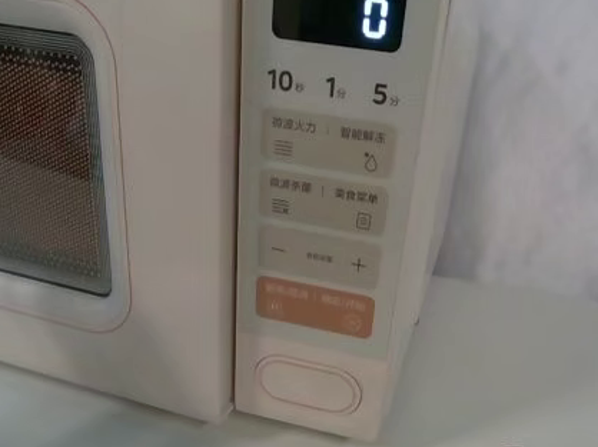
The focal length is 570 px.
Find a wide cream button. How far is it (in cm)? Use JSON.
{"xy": [309, 386], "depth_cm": 29.3}
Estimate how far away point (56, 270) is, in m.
0.307
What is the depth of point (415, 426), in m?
0.338
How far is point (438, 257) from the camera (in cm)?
62.9
